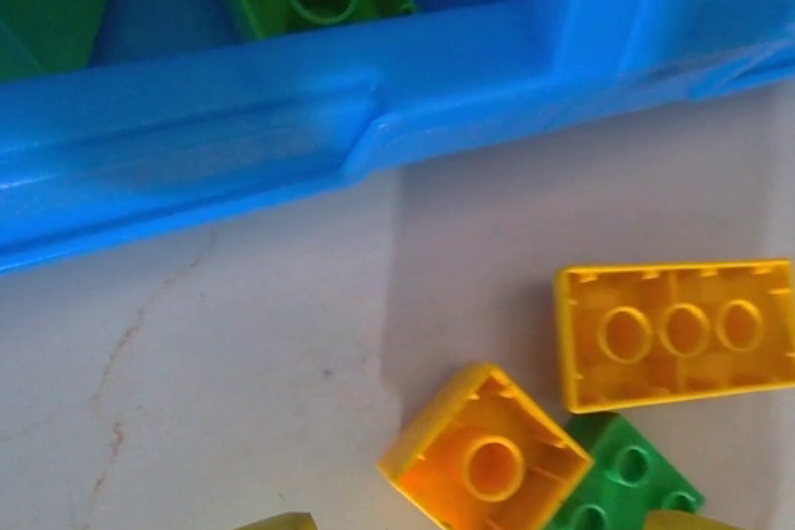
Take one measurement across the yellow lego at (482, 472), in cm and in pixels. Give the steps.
True size: about 3.1 cm
Opposite edges: (437, 523), (540, 409)
Size in the image = sqrt((540 - 437)^2 + (523 - 409)^2) = 154 px
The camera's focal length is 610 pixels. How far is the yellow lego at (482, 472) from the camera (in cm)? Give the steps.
Depth = focal length * true size / size in the image = 610 * 3.1 / 154 = 12.3 cm
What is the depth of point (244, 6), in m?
0.108
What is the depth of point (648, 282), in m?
0.142
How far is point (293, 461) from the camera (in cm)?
13.4
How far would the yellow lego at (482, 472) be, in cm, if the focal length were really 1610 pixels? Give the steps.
Depth = focal length * true size / size in the image = 1610 * 3.1 / 154 = 32.4 cm
